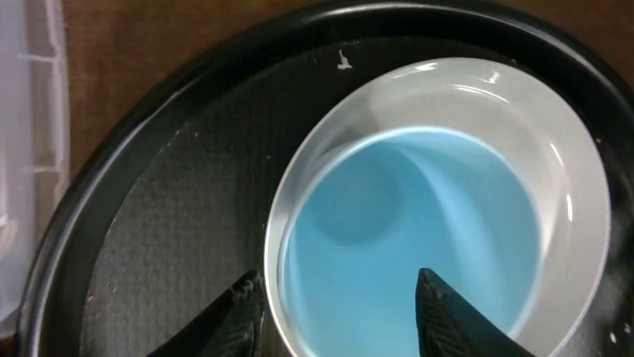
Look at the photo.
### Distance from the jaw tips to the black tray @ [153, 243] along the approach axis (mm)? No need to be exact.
61 millimetres

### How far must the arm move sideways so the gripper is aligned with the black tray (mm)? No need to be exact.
left 90 millimetres

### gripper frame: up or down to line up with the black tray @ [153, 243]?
down

